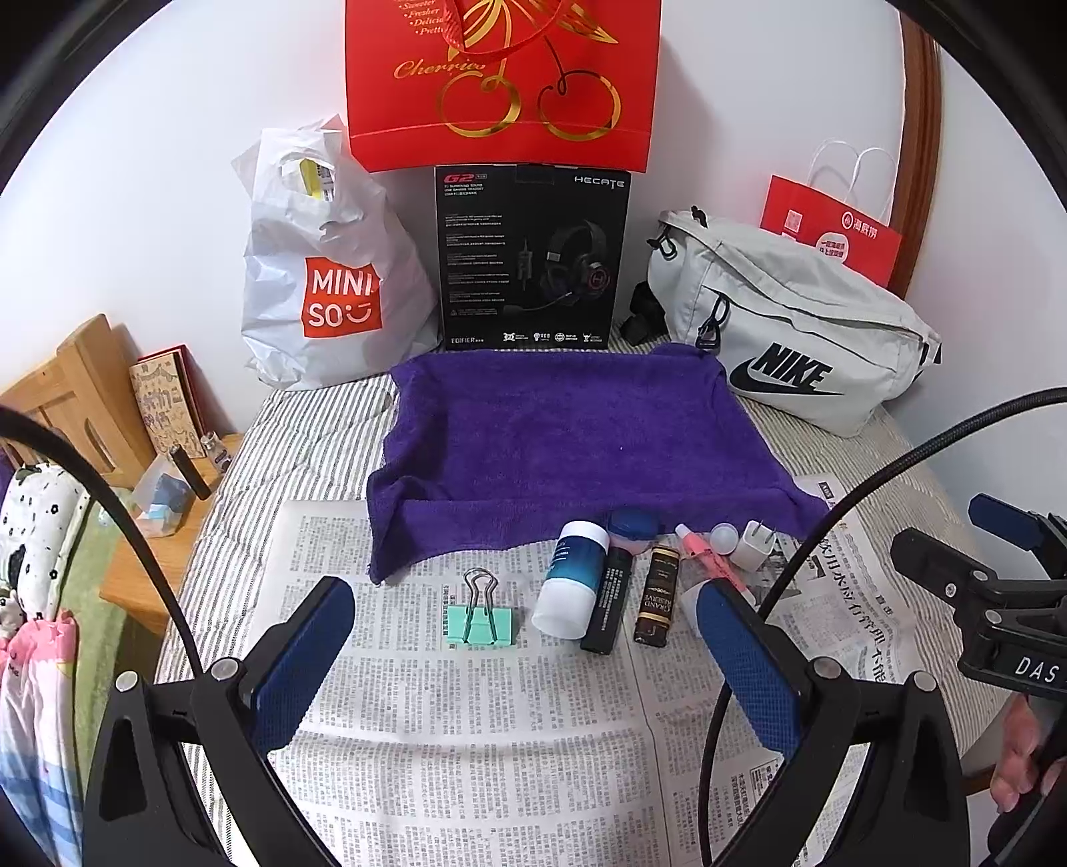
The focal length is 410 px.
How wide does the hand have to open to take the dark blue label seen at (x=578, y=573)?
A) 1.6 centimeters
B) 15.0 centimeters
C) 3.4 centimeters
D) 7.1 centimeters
C

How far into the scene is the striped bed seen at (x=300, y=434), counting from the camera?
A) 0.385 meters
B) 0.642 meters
A

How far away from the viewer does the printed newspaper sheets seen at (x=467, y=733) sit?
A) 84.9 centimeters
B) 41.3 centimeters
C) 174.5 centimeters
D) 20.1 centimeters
D

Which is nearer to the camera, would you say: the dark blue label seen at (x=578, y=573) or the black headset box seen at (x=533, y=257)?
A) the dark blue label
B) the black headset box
A

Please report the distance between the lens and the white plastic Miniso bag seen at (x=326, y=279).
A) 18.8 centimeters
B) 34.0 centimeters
B

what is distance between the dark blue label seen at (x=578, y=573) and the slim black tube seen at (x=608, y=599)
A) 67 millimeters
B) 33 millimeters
B

